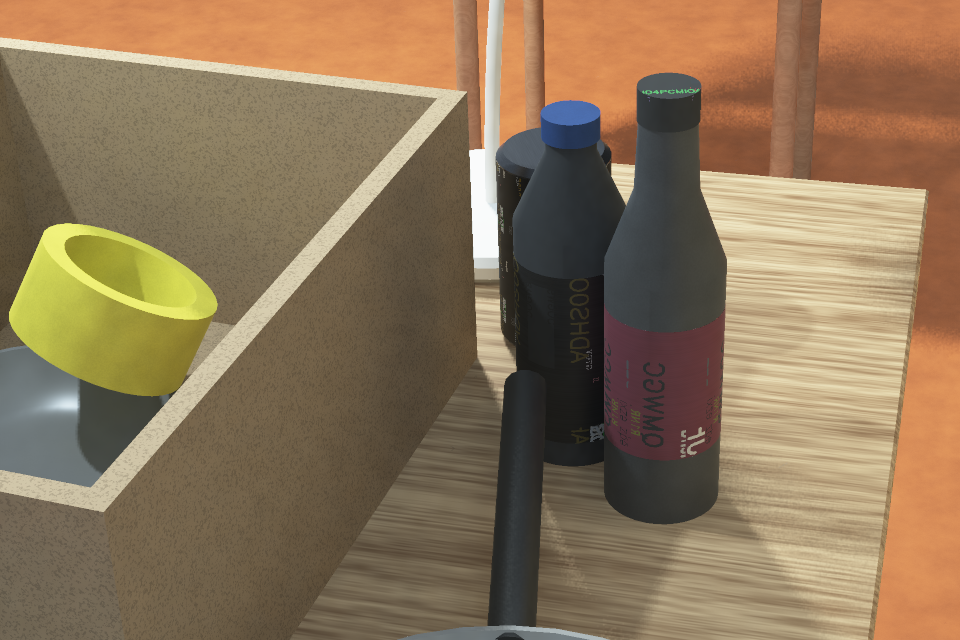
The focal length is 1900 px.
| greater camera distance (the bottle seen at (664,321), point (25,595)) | bottle seen at (664,321) |
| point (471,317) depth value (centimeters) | 110 |
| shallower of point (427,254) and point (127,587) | point (127,587) |
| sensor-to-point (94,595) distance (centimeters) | 74 |
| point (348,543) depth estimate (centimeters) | 96 |
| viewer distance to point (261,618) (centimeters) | 87 |
